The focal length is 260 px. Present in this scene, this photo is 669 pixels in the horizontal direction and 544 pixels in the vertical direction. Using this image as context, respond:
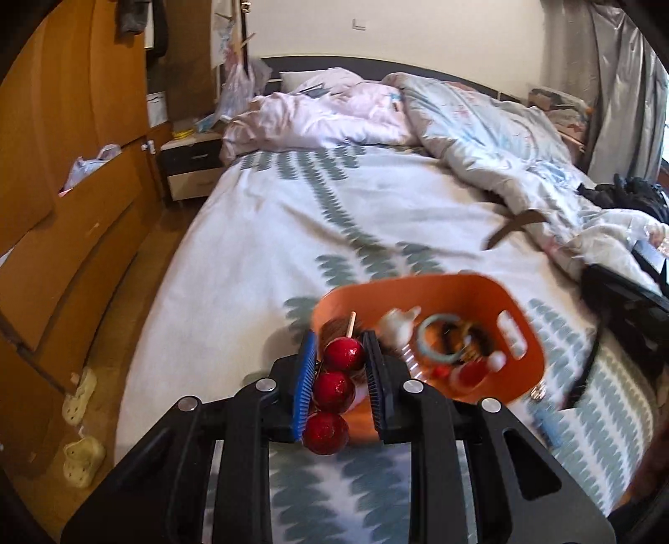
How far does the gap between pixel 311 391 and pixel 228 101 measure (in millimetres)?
1336

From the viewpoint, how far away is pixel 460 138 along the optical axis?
772mm

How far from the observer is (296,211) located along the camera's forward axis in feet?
1.514

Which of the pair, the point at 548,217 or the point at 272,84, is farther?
the point at 272,84

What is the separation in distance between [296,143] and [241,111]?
1.701 feet

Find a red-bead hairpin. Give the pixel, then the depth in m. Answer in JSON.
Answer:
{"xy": [333, 387], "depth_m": 0.095}

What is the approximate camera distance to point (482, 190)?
611 millimetres

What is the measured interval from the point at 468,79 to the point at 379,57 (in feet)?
2.257

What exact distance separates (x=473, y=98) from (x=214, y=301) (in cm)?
149.4

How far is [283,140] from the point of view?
2.535ft

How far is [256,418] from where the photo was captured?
0.201ft

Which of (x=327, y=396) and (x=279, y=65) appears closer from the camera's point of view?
(x=327, y=396)

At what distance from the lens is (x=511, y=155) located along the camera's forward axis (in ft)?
2.981

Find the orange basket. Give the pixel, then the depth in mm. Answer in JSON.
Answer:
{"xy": [481, 289], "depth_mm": 256}

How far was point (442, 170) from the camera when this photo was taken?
0.720 metres

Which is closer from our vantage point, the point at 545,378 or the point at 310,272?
the point at 545,378

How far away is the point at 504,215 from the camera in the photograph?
0.495 metres

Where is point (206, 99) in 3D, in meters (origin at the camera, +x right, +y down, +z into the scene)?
(-0.813, -1.089, 1.207)

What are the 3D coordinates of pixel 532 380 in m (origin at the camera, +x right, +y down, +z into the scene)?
(0.175, 0.095, 0.167)
